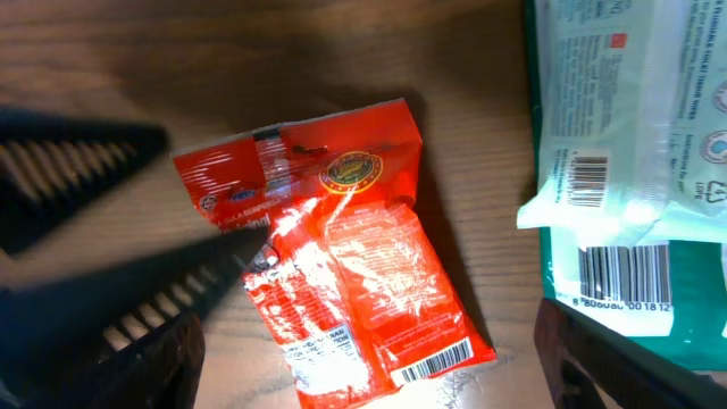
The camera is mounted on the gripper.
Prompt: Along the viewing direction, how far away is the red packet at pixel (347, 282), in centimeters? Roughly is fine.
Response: That's 17 cm.

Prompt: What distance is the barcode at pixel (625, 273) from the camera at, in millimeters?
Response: Around 173 mm.

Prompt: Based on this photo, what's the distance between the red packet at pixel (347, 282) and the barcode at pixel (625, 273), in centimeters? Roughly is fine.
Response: It comes to 13 cm.

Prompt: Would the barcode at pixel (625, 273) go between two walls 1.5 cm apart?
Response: No

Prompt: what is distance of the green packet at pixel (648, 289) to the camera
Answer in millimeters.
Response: It's about 172 mm away.

